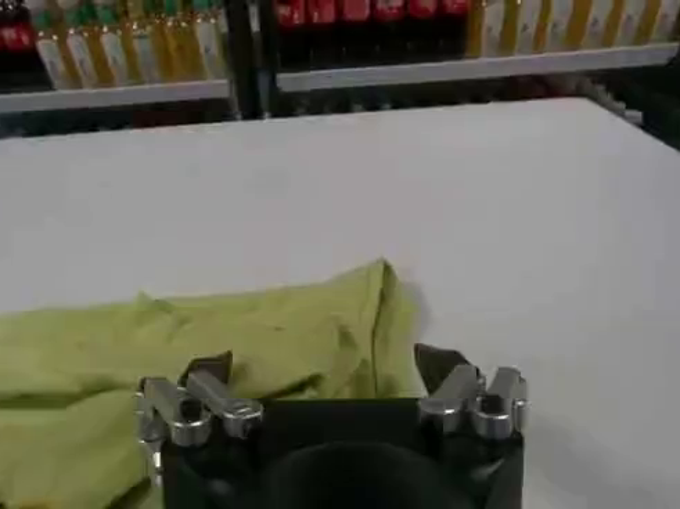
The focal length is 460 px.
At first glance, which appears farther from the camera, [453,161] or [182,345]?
[453,161]

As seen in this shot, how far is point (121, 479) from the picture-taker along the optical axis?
204 mm

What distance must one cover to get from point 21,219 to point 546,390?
459mm

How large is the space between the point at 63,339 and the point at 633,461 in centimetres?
31.7

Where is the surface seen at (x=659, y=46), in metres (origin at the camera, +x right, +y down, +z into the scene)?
(0.706, -0.460, 1.054)

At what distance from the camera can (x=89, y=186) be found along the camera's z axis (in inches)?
18.57

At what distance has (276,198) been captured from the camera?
433 mm

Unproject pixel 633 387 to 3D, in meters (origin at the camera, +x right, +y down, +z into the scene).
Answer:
(0.154, 0.070, 0.246)

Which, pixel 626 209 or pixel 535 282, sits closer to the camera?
pixel 535 282

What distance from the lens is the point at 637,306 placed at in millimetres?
298

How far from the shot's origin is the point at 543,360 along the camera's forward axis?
0.862ft

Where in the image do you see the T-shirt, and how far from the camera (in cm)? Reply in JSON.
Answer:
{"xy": [146, 360], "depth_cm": 25.9}

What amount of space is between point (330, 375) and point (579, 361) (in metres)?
0.140

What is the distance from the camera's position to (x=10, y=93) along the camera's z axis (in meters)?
1.033

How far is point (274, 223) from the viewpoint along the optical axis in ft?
1.296

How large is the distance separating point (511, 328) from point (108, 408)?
9.22 inches

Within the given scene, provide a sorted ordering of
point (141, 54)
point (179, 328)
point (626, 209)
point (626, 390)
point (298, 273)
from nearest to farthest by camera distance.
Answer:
1. point (626, 390)
2. point (179, 328)
3. point (298, 273)
4. point (626, 209)
5. point (141, 54)

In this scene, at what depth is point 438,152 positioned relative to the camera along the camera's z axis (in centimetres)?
50.3
